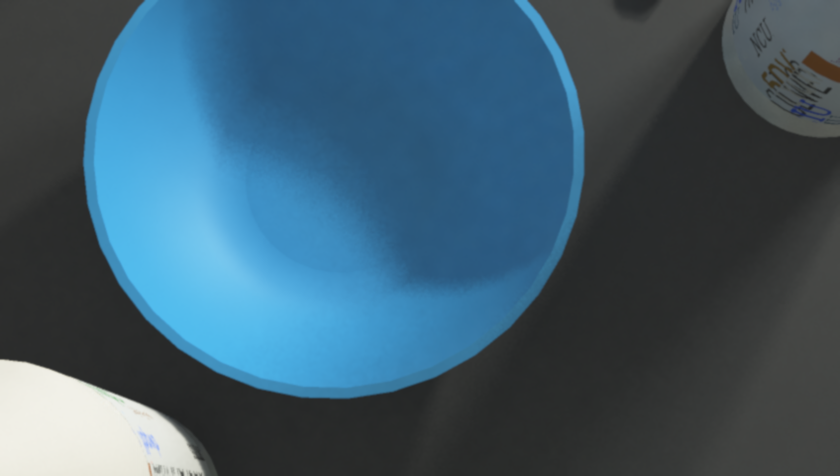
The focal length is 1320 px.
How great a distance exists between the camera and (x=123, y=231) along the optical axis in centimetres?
38.9

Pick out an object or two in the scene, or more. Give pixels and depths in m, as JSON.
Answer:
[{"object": "bowl", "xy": [334, 181], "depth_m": 0.422}]

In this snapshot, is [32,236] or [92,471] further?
[32,236]

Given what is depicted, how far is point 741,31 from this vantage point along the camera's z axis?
1.348 feet

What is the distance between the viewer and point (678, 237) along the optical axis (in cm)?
42.3

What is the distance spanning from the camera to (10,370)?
0.283 meters

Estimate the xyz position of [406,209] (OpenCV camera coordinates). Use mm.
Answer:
(-4, -9, 421)

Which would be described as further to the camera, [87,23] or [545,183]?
[87,23]

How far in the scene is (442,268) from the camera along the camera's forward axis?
1.355 feet

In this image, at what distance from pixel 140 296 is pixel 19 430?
0.386ft

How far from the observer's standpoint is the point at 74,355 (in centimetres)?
41.5

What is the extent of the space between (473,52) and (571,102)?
0.140 ft

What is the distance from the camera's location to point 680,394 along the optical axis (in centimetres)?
41.3

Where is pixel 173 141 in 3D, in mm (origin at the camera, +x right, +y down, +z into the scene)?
(-77, -30, 414)

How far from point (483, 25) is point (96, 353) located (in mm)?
159

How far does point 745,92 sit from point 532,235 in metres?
0.092

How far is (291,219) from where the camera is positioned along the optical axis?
420mm

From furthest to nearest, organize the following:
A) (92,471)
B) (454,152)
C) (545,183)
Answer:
(454,152) → (545,183) → (92,471)
